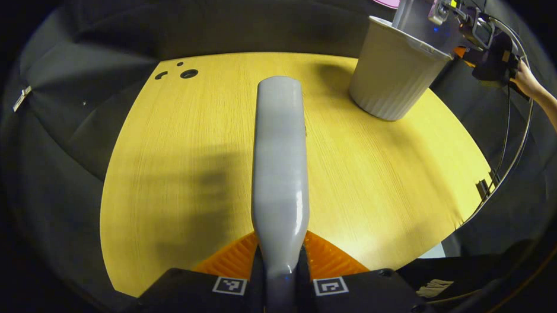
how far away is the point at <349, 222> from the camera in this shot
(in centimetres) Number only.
27.4
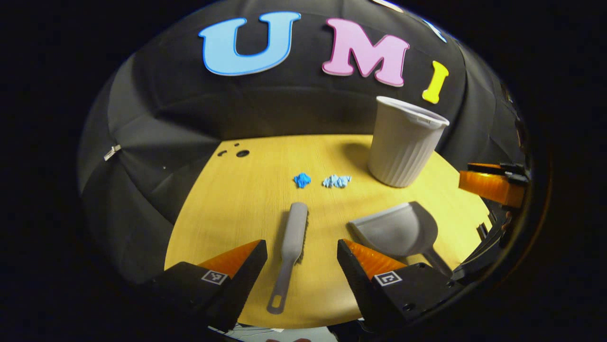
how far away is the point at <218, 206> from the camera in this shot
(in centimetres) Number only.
36.1
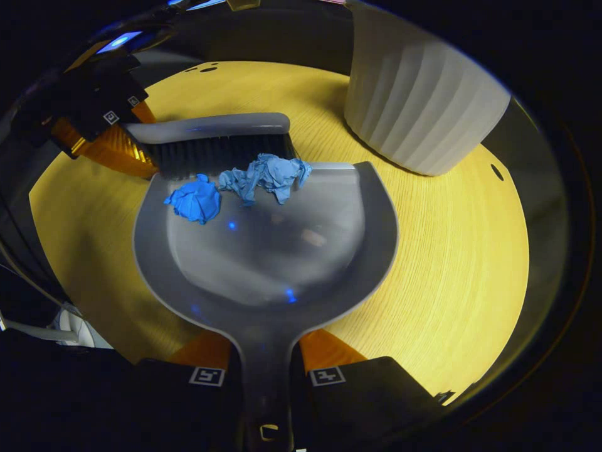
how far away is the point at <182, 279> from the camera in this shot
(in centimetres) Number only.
14.4
